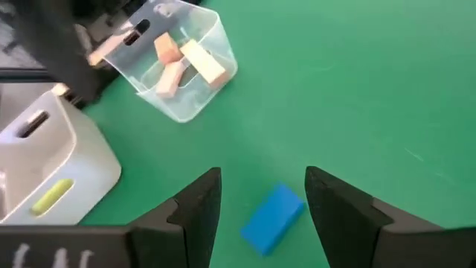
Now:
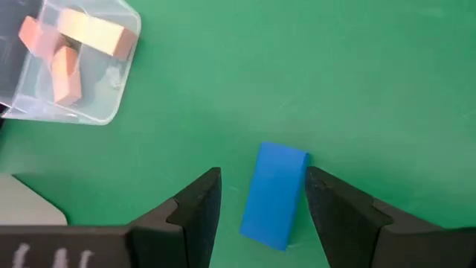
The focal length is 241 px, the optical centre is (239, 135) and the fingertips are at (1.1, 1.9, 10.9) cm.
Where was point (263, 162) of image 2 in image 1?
[273, 194]
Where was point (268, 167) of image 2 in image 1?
[275, 199]
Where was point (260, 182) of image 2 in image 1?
[267, 206]
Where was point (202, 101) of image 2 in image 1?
[252, 138]
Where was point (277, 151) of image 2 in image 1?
[286, 190]
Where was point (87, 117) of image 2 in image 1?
[171, 112]
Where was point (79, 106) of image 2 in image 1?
[169, 102]
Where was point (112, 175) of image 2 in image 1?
[167, 157]
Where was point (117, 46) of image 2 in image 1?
[214, 80]
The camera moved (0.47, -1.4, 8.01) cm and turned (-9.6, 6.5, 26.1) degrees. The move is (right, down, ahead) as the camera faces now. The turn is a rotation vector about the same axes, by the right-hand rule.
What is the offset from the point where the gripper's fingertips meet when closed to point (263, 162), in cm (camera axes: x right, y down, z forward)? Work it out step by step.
Same point in image 1: (273, 194)
Lens distortion: small
Without the rotation = (273, 194) rotated by (9.6, -6.5, -26.1) degrees = (259, 139)
Parallax in y = 139 - 162 = -23 px
Pixels from centre = 139 - 135 = 4 px
Depth = (focal length × move down - pixels from centre × move ahead) / parallax = (241 × (-1.4) - 4 × 8.01) / (-23) = (-337.4 - 32.04) / (-23) = -369.44 / (-23) = 16.1 cm
Right of the camera = (x - centre x) × depth / focal length = (263 - 239) × 16.1 / 241 = 1.6 cm
Down from the camera = (y - centre y) × depth / focal length = (162 - 135) × 16.1 / 241 = 1.8 cm
From the fingertips = (right, down, depth) - fingertips = (1.6, 1.8, 16.1) - (1.1, 1.9, 10.9) = (0.5, -0.1, 5.2) cm
Between the fingers? no
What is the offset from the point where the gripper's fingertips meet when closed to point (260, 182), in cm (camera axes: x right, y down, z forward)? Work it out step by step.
Same point in image 1: (267, 206)
Lens distortion: small
Without the rotation = (267, 206) rotated by (9.6, -6.5, -26.1) degrees = (258, 152)
Parallax in y = 152 - 182 = -30 px
Pixels from centre = 152 - 135 = 17 px
Depth = (focal length × move down - pixels from centre × move ahead) / parallax = (241 × (-1.4) - 17 × 8.01) / (-30) = (-337.4 - 136.17) / (-30) = -473.57 / (-30) = 15.8 cm
Right of the camera = (x - centre x) × depth / focal length = (260 - 239) × 15.8 / 241 = 1.4 cm
Down from the camera = (y - centre y) × depth / focal length = (182 - 135) × 15.8 / 241 = 3.1 cm
From the fingertips = (right, down, depth) - fingertips = (1.4, 3.1, 15.8) - (1.1, 1.9, 10.9) = (0.3, 1.2, 4.9) cm
Between the fingers? no
